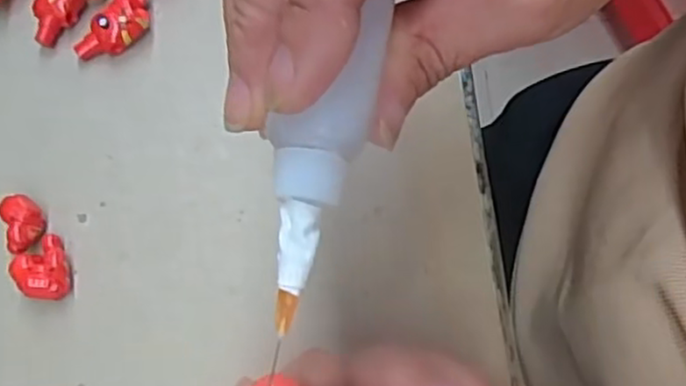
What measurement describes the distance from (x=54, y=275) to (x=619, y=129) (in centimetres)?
24.5

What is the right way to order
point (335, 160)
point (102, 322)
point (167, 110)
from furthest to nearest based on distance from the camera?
1. point (167, 110)
2. point (102, 322)
3. point (335, 160)

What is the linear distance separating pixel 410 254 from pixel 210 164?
0.086m

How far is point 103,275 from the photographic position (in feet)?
0.873

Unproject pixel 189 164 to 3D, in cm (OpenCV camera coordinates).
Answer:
(-5.9, -1.1, 28.0)

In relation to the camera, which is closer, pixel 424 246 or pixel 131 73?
pixel 424 246

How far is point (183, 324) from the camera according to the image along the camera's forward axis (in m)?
0.257

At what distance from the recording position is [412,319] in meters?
0.255

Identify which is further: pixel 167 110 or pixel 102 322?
pixel 167 110

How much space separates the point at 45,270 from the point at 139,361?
0.047 m

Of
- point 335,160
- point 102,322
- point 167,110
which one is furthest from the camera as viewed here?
point 167,110

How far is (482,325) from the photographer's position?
0.845ft

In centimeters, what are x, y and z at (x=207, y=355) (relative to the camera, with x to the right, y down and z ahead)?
(-4.8, 5.9, 25.3)

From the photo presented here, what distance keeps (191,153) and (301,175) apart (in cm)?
13.2

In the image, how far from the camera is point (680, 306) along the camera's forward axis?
0.808 feet

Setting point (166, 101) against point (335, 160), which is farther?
point (166, 101)

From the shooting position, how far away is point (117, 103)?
0.291 m

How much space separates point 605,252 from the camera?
27.8 cm

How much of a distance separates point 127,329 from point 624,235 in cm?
19.5

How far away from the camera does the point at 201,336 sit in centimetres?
25.5

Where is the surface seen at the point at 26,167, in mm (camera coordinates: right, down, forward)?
(-122, -9, 285)

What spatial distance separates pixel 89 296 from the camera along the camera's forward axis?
10.37 inches

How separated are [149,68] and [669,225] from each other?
0.717 ft
